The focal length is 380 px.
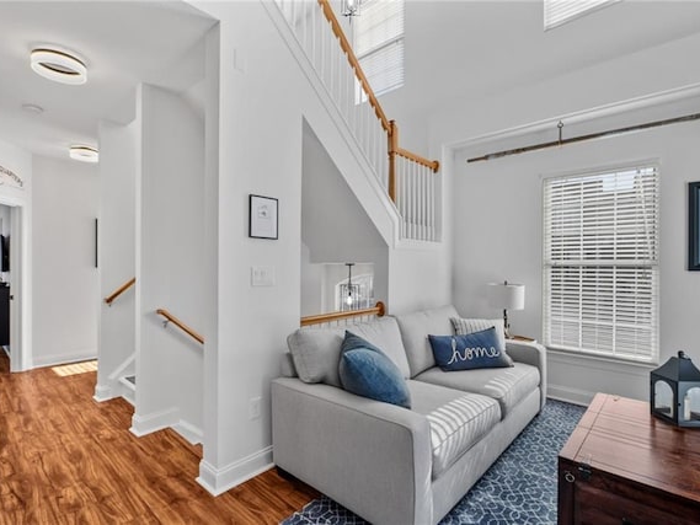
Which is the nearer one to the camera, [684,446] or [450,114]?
[684,446]

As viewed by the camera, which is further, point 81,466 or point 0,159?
point 0,159

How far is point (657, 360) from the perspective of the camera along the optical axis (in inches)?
129

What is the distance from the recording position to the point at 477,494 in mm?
2166

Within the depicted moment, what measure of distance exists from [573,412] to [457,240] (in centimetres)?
201

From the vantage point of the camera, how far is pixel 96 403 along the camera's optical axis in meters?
3.37

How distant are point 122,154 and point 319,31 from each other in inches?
86.8

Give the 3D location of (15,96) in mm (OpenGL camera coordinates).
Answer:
(-2696, 1337, -2945)

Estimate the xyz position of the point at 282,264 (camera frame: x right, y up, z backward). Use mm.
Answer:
(-450, -16, -2478)

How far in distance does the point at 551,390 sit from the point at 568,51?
124 inches

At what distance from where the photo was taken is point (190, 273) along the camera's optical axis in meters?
3.20

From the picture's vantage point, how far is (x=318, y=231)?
148 inches

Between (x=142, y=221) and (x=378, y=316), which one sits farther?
(x=378, y=316)

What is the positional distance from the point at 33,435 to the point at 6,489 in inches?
29.8

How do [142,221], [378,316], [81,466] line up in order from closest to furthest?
[81,466], [142,221], [378,316]

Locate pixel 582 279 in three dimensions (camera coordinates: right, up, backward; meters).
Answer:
(2.19, -0.16, -3.64)

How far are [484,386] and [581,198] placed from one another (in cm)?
220

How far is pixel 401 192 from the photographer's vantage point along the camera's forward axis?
12.1 ft

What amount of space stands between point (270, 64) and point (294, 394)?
206cm

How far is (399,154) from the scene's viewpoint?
3558 millimetres

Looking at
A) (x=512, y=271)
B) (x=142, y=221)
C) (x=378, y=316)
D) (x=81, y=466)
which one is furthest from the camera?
(x=512, y=271)

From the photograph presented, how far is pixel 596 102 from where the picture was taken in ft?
10.9

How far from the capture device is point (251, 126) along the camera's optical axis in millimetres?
2296
